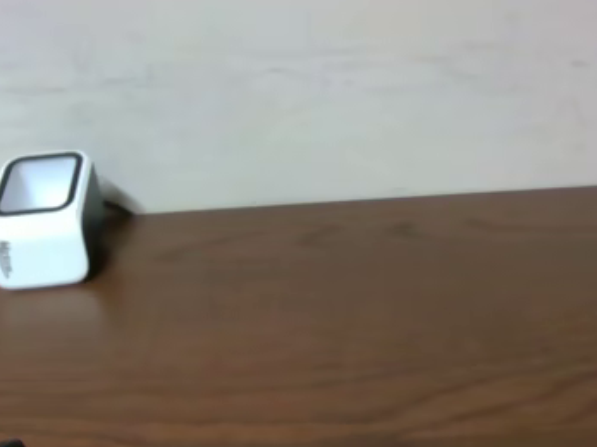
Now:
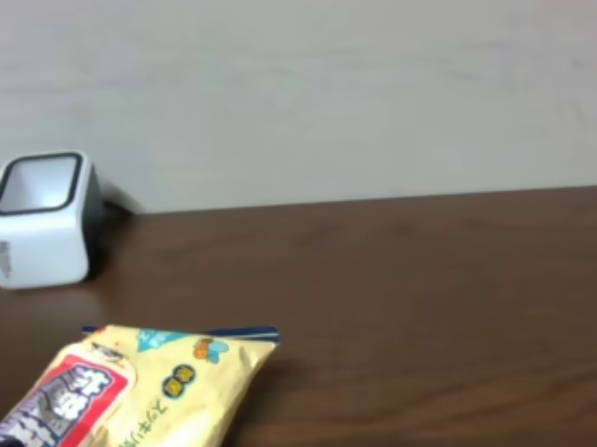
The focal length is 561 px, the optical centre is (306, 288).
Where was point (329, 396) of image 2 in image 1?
[329, 396]
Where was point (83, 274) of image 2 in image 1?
[83, 274]
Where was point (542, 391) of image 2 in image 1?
[542, 391]
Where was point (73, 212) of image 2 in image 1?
[73, 212]
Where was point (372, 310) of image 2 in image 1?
[372, 310]
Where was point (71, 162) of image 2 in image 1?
[71, 162]
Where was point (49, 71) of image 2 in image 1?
[48, 71]
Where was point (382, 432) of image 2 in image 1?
[382, 432]
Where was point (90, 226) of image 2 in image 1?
[90, 225]
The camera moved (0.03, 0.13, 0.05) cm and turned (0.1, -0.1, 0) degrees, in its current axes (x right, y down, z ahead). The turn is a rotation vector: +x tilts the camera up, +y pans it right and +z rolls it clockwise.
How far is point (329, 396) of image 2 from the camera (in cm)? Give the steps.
Match in image 1: (329, 396)
Lens distortion: small
Corrected for the turn = (329, 396) rotated by (-0.1, 0.1, 0) degrees = (330, 397)
Parallax in x = 330 - 329 = 1 px, too small to triangulate
Depth ≈ 34.5 cm
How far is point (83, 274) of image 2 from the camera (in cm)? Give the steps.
Match in image 1: (83, 274)
Lens distortion: small
Corrected for the turn = (83, 274) rotated by (-0.1, 0.1, 0) degrees = (84, 275)
Parallax in x = 84 - 83 = 1 px, too small to triangulate
Depth ≈ 48.6 cm
